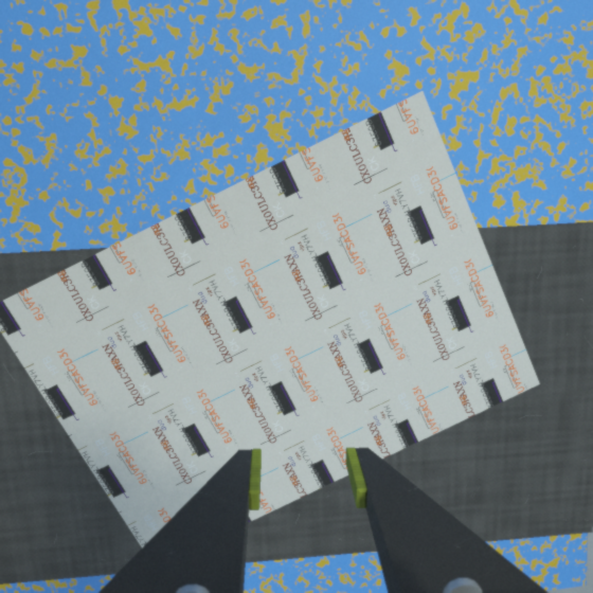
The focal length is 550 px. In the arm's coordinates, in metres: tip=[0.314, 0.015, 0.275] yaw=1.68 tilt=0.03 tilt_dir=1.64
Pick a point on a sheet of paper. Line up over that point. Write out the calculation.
Sheet of paper: at (277, 325)
Spot straight below the gripper: (273, 275)
Offset right in the picture: about 0.002 m
Offset up in the picture: about -0.032 m
Picture right, in the arm's axes = (cos(yaw), sin(yaw)) = (cos(1.68), sin(1.68)) = (-0.109, 0.994)
Picture up, in the arm's axes = (-sin(yaw), cos(yaw)) = (-0.994, -0.109)
Move = offset right * picture right + offset up * picture up = 0.002 * (-0.109, 0.994) + (-0.032) * (-0.994, -0.109) = (0.032, 0.005) m
Goal = tip + move = (0.314, 0.015) + (0.032, 0.005) = (0.346, 0.020) m
Distance to move = sqrt(0.032^2 + 0.005^2) = 0.032 m
Lined up already (within 0.02 m)? 0.032 >= 0.02, so no
